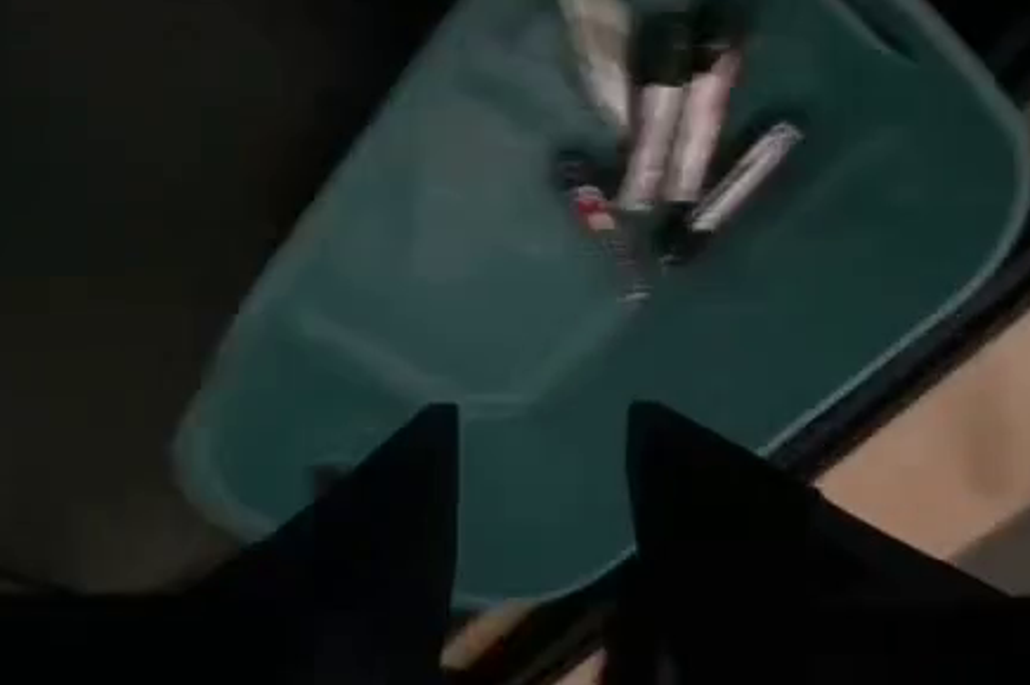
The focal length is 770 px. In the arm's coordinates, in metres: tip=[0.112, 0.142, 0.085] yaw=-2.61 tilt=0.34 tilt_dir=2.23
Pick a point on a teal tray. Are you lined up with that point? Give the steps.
Teal tray: at (435, 294)
Spot straight below the gripper: (504, 142)
Error right in the image ≈ -0.016 m
Error up in the image ≈ -0.041 m
Image right, in the arm's axes = (cos(yaw), sin(yaw)) = (cos(-2.61), sin(-2.61)) = (-0.862, -0.507)
Image up, in the arm's axes = (-sin(yaw), cos(yaw)) = (0.507, -0.862)
Move = error right · image right + error up · image up = -0.016 · (-0.862, -0.507) + (-0.041) · (0.507, -0.862) = (-0.007, 0.043) m
New position = tip + move = (0.112, 0.142) + (-0.007, 0.043) = (0.105, 0.185) m
Length of the move = √((-0.007)² + 0.043²) = 0.044 m
Lined up (within 0.02 m)? 0.044 ≥ 0.02, so no
